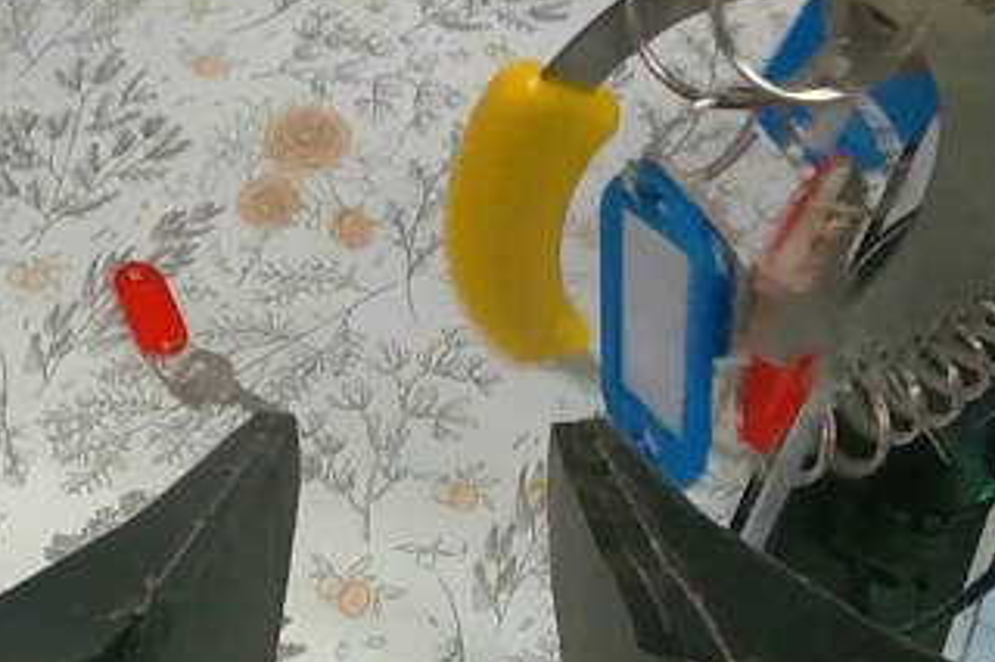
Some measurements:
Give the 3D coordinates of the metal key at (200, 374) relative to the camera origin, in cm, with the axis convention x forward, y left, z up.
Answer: (48.7, 9.9, -3.2)
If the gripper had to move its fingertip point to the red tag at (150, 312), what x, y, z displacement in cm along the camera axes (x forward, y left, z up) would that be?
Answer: (34.5, 11.7, 1.2)
